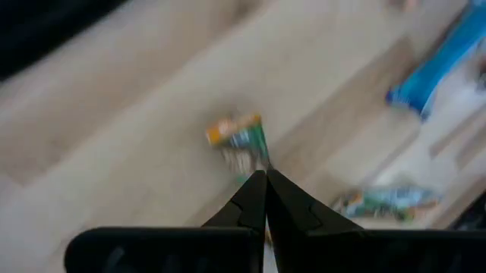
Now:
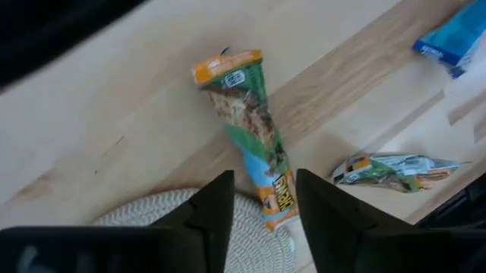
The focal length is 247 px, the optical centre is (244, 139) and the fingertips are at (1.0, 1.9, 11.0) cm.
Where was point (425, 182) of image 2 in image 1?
[417, 211]
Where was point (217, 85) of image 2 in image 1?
[227, 143]
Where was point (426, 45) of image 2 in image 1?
[395, 95]
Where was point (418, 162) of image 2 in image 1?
[407, 195]
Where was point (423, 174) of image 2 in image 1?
[414, 204]
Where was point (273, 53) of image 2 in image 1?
[272, 110]
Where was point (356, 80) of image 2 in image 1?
[342, 128]
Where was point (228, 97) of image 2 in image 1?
[237, 153]
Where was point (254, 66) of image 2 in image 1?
[256, 126]
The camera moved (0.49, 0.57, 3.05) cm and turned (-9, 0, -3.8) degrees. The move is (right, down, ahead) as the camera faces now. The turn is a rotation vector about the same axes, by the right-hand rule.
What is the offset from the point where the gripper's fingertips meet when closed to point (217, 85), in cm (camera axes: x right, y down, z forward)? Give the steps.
In image 1: (227, 143)
Lens distortion: small
Corrected for the turn = (227, 143) rotated by (9, 0, 3.8) degrees = (228, 103)
Parallax in y = 103 − 85 = 18 px
Pixels from centre = 103 − 139 = -36 px
Depth = (focal length × move down − pixels from centre × move ahead) / parallax = (247 × 0.57 − (-36) × 3.05) / 18 = (140.79 − (-109.8)) / 18 = 250.59 / 18 = 13.9 cm
Right of the camera = (x − centre x) × depth / focal length = (217 − 244) × 13.9 / 247 = -1.5 cm
Down from the camera = (y − centre y) × depth / focal length = (85 − 139) × 13.9 / 247 = -3.0 cm
From the fingertips = (right, down, depth) − fingertips = (-1.5, -3.0, 13.9) − (1.0, 1.9, 11.0) = (-2.5, -4.9, 2.9) cm
Between the fingers? no
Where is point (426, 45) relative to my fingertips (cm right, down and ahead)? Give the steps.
In image 1: (395, 95)
Lens distortion: small
Corrected for the turn = (395, 95) rotated by (9, 0, 3.8) degrees = (405, 64)
Parallax in x = 405 − 426 = -21 px
Pixels from centre = 405 − 244 = 161 px
Depth = (focal length × move right − pixels from centre × move ahead) / parallax = (247 × 0.49 − 161 × 3.05) / (-21) = (121.03 − 491.05) / (-21) = -370.02 / (-21) = 17.6 cm
Right of the camera ≈ 13.1 cm
Down from the camera ≈ -6.8 cm
From the fingertips = (right, down, depth) − fingertips = (13.1, -6.8, 17.6) − (1.0, 1.9, 11.0) = (12.1, -8.7, 6.6) cm
Between the fingers? no
